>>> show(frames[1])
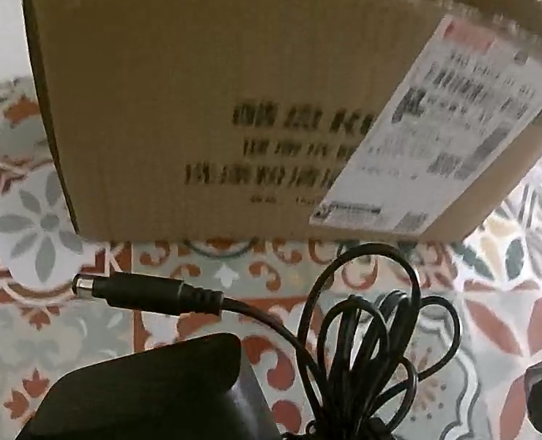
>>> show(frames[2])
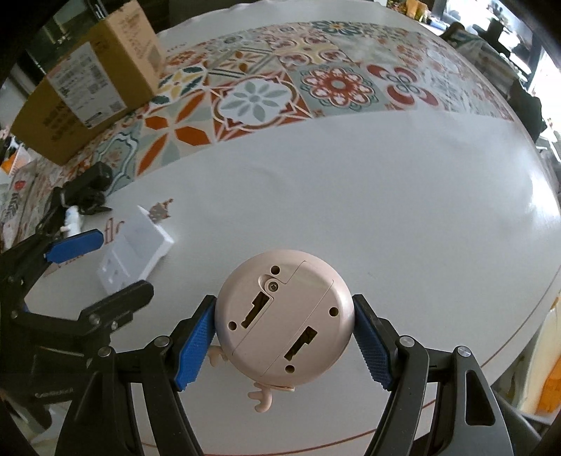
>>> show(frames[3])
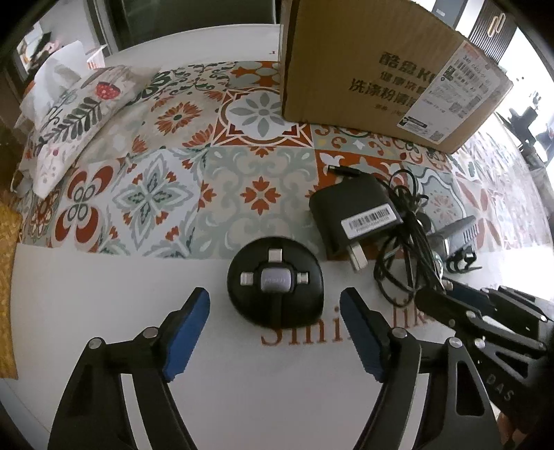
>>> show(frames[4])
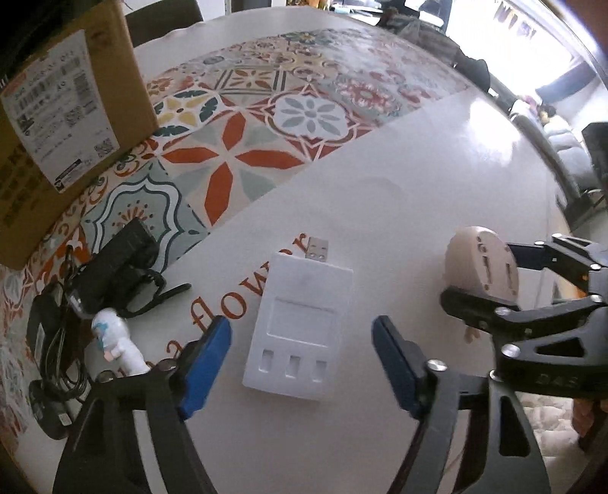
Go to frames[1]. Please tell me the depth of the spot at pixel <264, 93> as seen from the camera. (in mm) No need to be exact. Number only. 157
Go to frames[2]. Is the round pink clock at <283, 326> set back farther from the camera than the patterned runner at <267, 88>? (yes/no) no
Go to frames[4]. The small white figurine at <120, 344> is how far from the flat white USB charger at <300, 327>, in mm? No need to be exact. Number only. 105
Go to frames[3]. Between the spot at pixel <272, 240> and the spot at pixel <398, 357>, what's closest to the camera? spot at pixel <398, 357>
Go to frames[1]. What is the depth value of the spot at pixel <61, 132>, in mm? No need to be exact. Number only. 155
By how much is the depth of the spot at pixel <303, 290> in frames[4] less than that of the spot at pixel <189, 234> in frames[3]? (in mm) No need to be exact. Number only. 20
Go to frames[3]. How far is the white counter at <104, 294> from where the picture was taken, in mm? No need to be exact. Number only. 124
